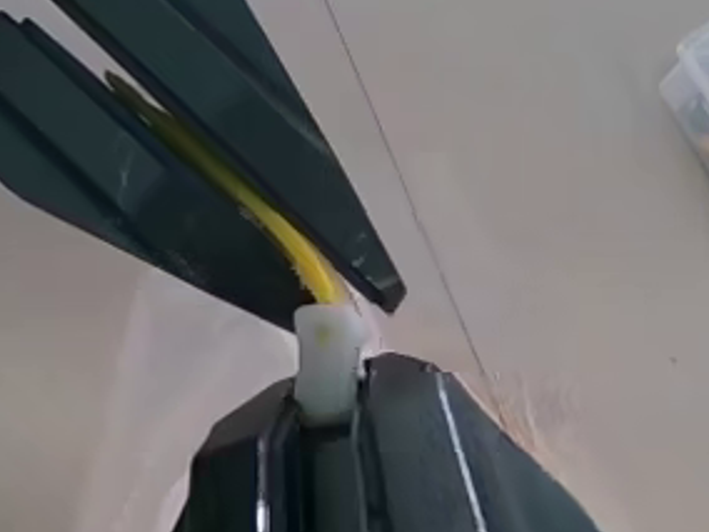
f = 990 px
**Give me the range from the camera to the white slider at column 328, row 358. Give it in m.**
0.083 meters

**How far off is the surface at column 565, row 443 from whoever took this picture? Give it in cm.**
35.0 centimeters

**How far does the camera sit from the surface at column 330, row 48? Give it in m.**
0.400 meters

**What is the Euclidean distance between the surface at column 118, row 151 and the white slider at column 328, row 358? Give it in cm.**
4.0 centimeters

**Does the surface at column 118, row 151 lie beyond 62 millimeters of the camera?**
Yes

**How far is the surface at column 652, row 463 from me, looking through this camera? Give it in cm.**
37.4 centimeters

